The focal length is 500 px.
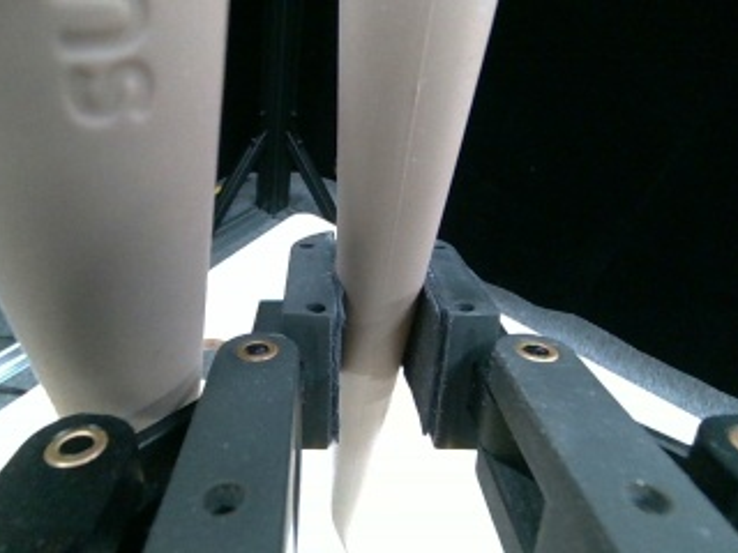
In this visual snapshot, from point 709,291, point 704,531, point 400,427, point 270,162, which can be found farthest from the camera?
point 270,162

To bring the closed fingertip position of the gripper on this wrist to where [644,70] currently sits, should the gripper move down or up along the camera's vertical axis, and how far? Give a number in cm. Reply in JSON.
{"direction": "up", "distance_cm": 41.5}

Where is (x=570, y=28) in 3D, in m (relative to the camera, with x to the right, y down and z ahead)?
(0.417, -0.515, 1.064)

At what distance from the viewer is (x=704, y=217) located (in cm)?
112.3

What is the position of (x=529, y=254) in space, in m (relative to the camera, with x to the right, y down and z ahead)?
(0.440, -0.061, 1.417)

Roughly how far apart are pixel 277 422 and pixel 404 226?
36 millimetres

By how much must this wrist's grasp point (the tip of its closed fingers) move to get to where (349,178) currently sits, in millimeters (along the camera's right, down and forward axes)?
(-5, -17, -35)

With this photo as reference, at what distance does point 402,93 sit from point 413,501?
385 mm

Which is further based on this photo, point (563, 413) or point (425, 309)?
point (425, 309)

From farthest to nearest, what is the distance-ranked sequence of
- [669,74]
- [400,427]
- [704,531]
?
1. [669,74]
2. [400,427]
3. [704,531]

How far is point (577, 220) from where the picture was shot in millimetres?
1282

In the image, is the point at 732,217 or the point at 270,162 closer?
the point at 732,217

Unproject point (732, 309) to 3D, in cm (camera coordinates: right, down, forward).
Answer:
(82.6, 7.6, 119.5)

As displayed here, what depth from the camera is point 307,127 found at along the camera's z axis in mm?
1596

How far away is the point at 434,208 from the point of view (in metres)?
0.079

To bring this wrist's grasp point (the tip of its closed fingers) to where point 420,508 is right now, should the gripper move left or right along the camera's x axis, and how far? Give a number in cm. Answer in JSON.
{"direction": "right", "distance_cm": 3.8}

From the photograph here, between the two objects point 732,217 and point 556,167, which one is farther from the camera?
point 556,167

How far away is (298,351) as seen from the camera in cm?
7.5

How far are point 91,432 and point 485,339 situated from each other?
0.060 m

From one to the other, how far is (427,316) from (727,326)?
1.402 m

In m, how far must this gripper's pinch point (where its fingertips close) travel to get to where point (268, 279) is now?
0.453

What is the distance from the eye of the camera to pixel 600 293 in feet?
4.451

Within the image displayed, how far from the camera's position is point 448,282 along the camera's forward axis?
94mm

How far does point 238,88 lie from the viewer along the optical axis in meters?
1.438

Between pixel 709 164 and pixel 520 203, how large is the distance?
411 mm

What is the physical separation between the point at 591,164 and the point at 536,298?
0.435 m

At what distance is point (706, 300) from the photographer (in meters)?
1.214
